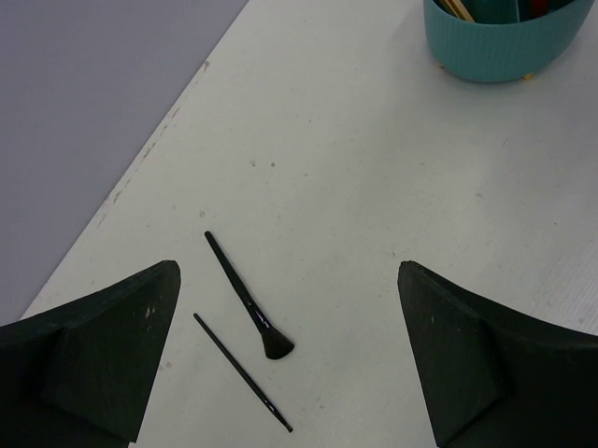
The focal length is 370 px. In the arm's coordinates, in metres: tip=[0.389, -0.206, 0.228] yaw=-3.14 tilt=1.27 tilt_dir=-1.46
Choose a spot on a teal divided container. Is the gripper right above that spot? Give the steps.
Teal divided container: pixel (486, 51)
Where the gripper would land: (375, 325)
Gap right in the image ≈ 0.128 m
Gap up in the image ≈ 0.232 m
Image right, in the arm's axes = (cos(yaw), sin(yaw)) = (cos(-3.14), sin(-3.14)) = (-1.000, -0.002)
Image up, in the arm's axes = (-sin(yaw), cos(yaw)) = (0.002, -1.000)
Move = gap right × image right + gap up × image up = 0.128 × (-1.000, -0.002) + 0.232 × (0.002, -1.000) = (-0.128, -0.232) m
Target = tip + move = (0.389, -0.206) + (-0.128, -0.232) = (0.261, -0.438) m
Length of the move = √((-0.128)² + (-0.232)²) = 0.265 m
Lined up (within 0.02 m)? 0.265 ≥ 0.02, so no
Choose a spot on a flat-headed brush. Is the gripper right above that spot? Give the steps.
Flat-headed brush: pixel (246, 298)
Where the gripper would land: (375, 325)
Gap right in the image ≈ -0.135 m
Gap up in the image ≈ 0.033 m
Image right, in the arm's axes = (cos(yaw), sin(yaw)) = (cos(-3.14), sin(-3.14)) = (-1.000, -0.002)
Image up, in the arm's axes = (-sin(yaw), cos(yaw)) = (0.002, -1.000)
Move = gap right × image right + gap up × image up = -0.135 × (-1.000, -0.002) + 0.033 × (0.002, -1.000) = (0.135, -0.033) m
Target = tip + move = (0.389, -0.206) + (0.135, -0.033) = (0.524, -0.239) m
Length of the move = √(0.135² + (-0.033)²) = 0.139 m
Lined up (within 0.02 m)? 0.139 ≥ 0.02, so no
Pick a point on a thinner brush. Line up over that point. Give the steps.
Thinner brush: pixel (241, 372)
Where the gripper would land: (375, 325)
Gap right in the image ≈ -0.140 m
Gap up in the image ≈ -0.043 m
Image right, in the arm's axes = (cos(yaw), sin(yaw)) = (cos(-3.14), sin(-3.14)) = (-1.000, -0.002)
Image up, in the arm's axes = (-sin(yaw), cos(yaw)) = (0.002, -1.000)
Move = gap right × image right + gap up × image up = -0.140 × (-1.000, -0.002) + (-0.043) × (0.002, -1.000) = (0.140, 0.043) m
Target = tip + move = (0.389, -0.206) + (0.140, 0.043) = (0.529, -0.163) m
Length of the move = √(0.140² + 0.043²) = 0.146 m
Lined up to begin with (within 0.02 m)? 0.146 ≥ 0.02, so no
